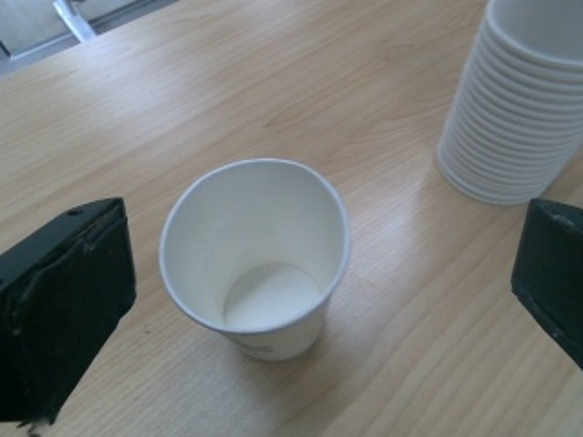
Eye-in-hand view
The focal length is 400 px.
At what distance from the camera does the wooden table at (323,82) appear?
0.317 meters

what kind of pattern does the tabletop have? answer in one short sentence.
it has a light wood grain pattern with streaks running across it.

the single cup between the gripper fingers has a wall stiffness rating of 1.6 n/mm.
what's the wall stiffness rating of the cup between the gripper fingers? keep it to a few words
1.6 n/mm

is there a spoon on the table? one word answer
no

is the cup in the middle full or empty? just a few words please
it's empty

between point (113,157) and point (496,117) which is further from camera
point (113,157)

